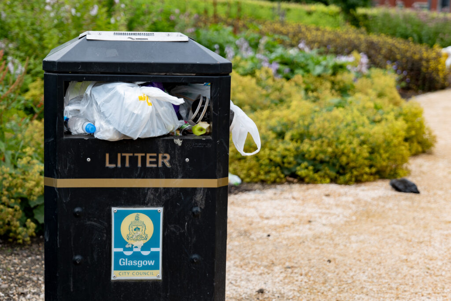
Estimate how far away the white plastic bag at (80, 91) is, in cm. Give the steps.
Endpoints: (64, 100), (94, 81)
Physical size ≈ 15.6 cm
Apparent size = √((94 - 64)² + (100 - 81)²) = 36 px
Focal length ≈ 1040 px
Depth = focal length · physical size / apparent size = 1040 · 15.6 / 36 = 450.7 cm
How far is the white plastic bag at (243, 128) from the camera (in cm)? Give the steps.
Endpoints: (231, 101), (243, 155)
Physical size ≈ 27.2 cm
Apparent size = √((243 - 231)² + (155 - 101)²) = 55 px
Depth = focal length · physical size / apparent size = 1040 · 27.2 / 55 = 514.3 cm
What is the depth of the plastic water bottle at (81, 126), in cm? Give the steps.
Endpoints: (67, 127), (94, 125)
Physical size ≈ 11.9 cm
Apparent size = √((94 - 67)² + (127 - 125)²) = 27 px
Depth = focal length · physical size / apparent size = 1040 · 11.9 / 27 = 458.4 cm
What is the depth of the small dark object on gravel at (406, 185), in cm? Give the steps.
Endpoints: (389, 184), (417, 186)
Physical size ≈ 28.0 cm
Apparent size = √((417 - 389)² + (186 - 184)²) = 28 px
Depth = focal length · physical size / apparent size = 1040 · 28.0 / 28 = 1040.0 cm
